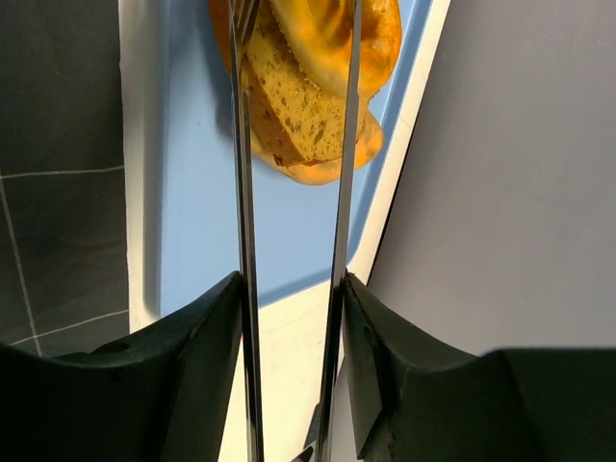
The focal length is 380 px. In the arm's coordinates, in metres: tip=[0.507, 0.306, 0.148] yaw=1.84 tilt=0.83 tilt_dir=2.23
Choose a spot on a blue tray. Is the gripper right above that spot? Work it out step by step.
Blue tray: pixel (193, 192)
Going straight down, the gripper lands at: (151, 182)
Error right in the image ~ 0.025 m
Error up in the image ~ -0.016 m
Image right, in the arm's axes = (cos(yaw), sin(yaw)) = (cos(1.84), sin(1.84)) = (-0.266, 0.964)
Image up, in the arm's axes = (-sin(yaw), cos(yaw)) = (-0.964, -0.266)
Move = error right * image right + error up * image up = 0.025 * (-0.266, 0.964) + (-0.016) * (-0.964, -0.266) = (0.009, 0.028) m
Target = tip + move = (0.507, 0.306) + (0.009, 0.028) = (0.516, 0.334) m
Distance to move = sqrt(0.009**2 + 0.028**2) = 0.029 m
Lined up (within 0.02 m)? 0.029 >= 0.02, so no
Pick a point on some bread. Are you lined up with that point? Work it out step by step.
Bread: pixel (308, 107)
Going straight down, the gripper lands at: (151, 182)
Error right in the image ~ 0.070 m
Error up in the image ~ 0.041 m
Image right, in the arm's axes = (cos(yaw), sin(yaw)) = (cos(1.84), sin(1.84)) = (-0.266, 0.964)
Image up, in the arm's axes = (-sin(yaw), cos(yaw)) = (-0.964, -0.266)
Move = error right * image right + error up * image up = 0.070 * (-0.266, 0.964) + 0.041 * (-0.964, -0.266) = (-0.058, 0.057) m
Target = tip + move = (0.507, 0.306) + (-0.058, 0.057) = (0.449, 0.363) m
Distance to move = sqrt((-0.058)**2 + 0.057**2) = 0.081 m
Lined up (within 0.02 m)? 0.081 >= 0.02, so no
